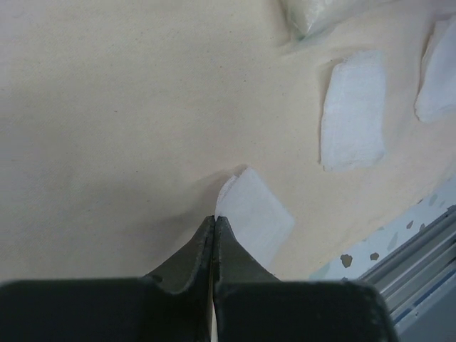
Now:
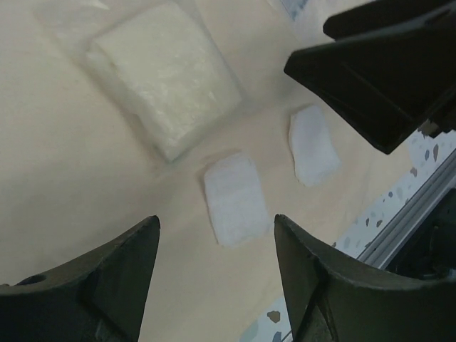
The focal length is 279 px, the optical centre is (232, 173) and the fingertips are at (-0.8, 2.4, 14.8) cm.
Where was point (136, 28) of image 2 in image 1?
out of view
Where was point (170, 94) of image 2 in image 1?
out of view
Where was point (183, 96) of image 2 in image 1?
out of view
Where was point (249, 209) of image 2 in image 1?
[364, 127]
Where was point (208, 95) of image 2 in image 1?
out of view
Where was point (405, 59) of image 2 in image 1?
out of view
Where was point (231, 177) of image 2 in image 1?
[356, 82]
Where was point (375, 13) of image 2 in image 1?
out of view
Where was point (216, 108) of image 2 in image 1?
out of view
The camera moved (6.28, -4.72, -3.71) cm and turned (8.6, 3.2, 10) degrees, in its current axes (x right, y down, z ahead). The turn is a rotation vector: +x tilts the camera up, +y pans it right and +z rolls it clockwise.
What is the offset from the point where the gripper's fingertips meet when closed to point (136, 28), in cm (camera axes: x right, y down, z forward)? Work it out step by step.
In image 1: out of view, so can't triangulate
Depth by eye ~ 17.3 cm
Right of the camera = (x - centre x) * depth / focal length = (136 - 232) * 17.3 / 279 = -6.0 cm
Down from the camera = (y - centre y) * depth / focal length = (28 - 173) * 17.3 / 279 = -9.0 cm
Offset = (right, down, depth) - fingertips = (-6.0, -9.0, 17.3) - (-0.8, 2.4, 14.8) = (-5.2, -11.4, 2.5) cm
Between the fingers? no
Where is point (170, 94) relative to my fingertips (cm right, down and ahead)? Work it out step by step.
In image 1: out of view, so can't triangulate
Depth by eye ~ 18.1 cm
Right of the camera = (x - centre x) * depth / focal length = (170 - 232) * 18.1 / 279 = -4.0 cm
Down from the camera = (y - centre y) * depth / focal length = (94 - 173) * 18.1 / 279 = -5.1 cm
Offset = (right, down, depth) - fingertips = (-4.0, -5.1, 18.1) - (-0.8, 2.4, 14.8) = (-3.2, -7.5, 3.3) cm
Between the fingers? no
